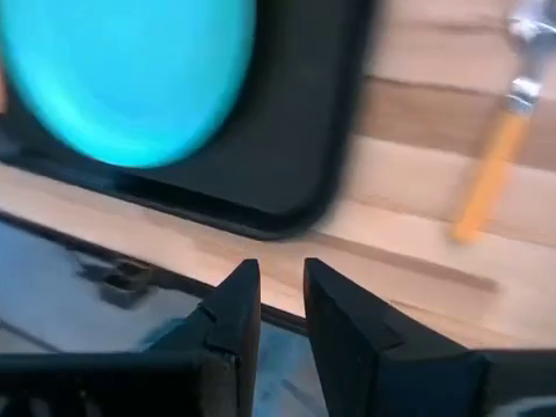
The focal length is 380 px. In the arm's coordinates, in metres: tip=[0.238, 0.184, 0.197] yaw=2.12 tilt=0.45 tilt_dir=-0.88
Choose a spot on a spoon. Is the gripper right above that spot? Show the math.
Spoon: pixel (503, 126)
Where the gripper would land: (385, 131)
Gap right in the image ~ 0.073 m
Gap up in the image ~ 0.010 m
Image right, in the arm's axes = (cos(yaw), sin(yaw)) = (cos(2.12), sin(2.12)) = (-0.522, 0.853)
Image up, in the arm's axes = (-sin(yaw), cos(yaw)) = (-0.853, -0.522)
Move = gap right * image right + gap up * image up = 0.073 * (-0.522, 0.853) + 0.010 * (-0.853, -0.522) = (-0.047, 0.057) m
New position = tip + move = (0.238, 0.184) + (-0.047, 0.057) = (0.191, 0.241) m
Length of the move = sqrt((-0.047)**2 + 0.057**2) = 0.074 m
Lined up (within 0.02 m)? 0.074 >= 0.02, so no
